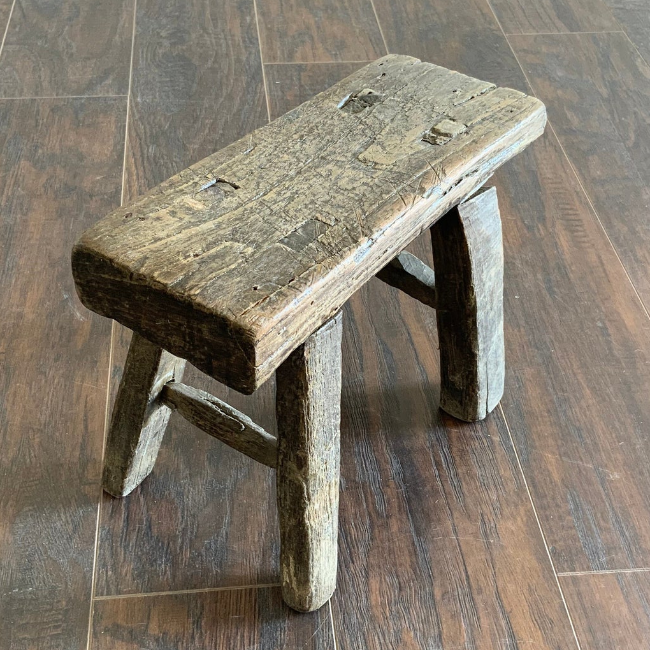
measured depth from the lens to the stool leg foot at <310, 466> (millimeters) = 852
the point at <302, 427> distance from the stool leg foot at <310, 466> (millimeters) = 30
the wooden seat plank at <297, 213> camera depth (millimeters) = 808
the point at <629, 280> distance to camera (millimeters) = 1194
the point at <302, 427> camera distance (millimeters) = 835
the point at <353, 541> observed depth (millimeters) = 969
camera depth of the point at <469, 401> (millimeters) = 1034
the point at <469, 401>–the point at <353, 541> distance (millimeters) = 142
